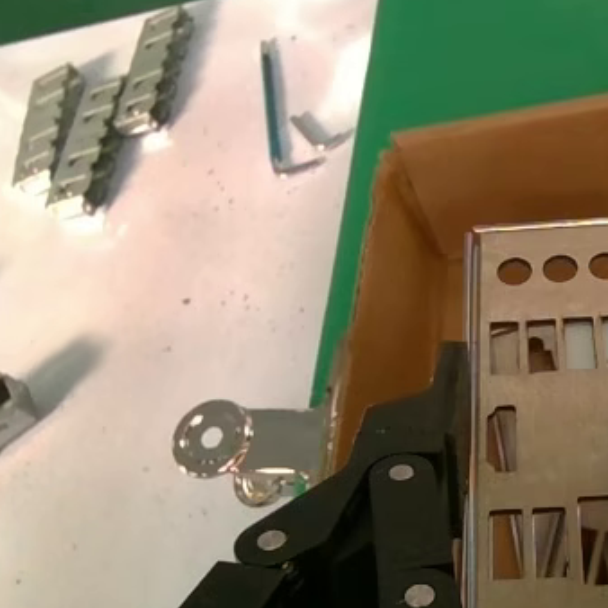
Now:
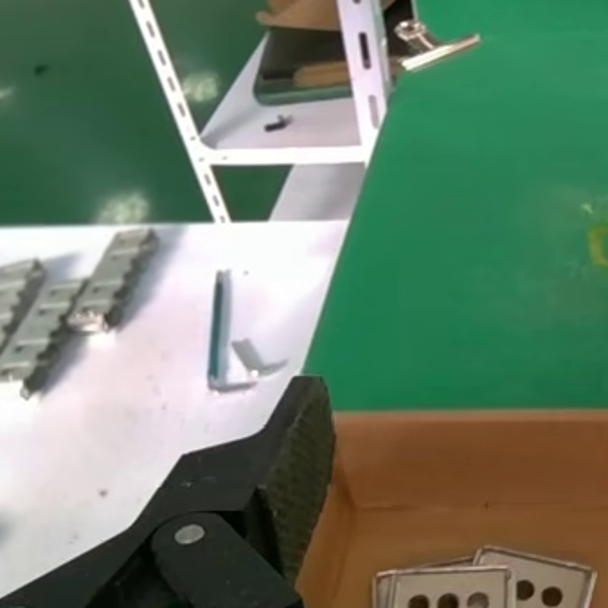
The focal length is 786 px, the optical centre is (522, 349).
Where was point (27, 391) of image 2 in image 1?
[90, 206]
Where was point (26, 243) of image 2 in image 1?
[58, 51]
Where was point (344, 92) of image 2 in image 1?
out of view
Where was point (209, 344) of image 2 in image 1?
[266, 125]
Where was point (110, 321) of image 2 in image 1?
[158, 117]
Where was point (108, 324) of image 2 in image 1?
[157, 122]
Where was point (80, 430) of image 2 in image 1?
[151, 239]
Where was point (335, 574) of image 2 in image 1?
[435, 341]
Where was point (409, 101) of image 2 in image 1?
out of view
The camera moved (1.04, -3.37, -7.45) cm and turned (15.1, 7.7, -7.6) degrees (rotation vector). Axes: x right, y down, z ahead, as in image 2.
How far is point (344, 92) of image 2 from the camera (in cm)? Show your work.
In image 1: out of view, so can't triangulate
Depth ≈ 154.1 cm
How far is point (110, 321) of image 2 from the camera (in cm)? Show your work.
In image 1: (158, 117)
Lens distortion: small
Corrected for the turn = (158, 117) rotated by (-15.1, -7.7, 7.6) degrees = (65, 268)
Disparity in y = 268 − 321 = -53 px
Pixels from centre = 268 − 349 = -81 px
Depth = (focal length × move down − pixels from centre × move ahead) ÷ disparity = (786 × (-3.37) − (-81) × (-7.45)) ÷ (-53) = (-2648.82 − 603.45) ÷ (-53) = -3252.27 ÷ (-53) = 61.4 cm
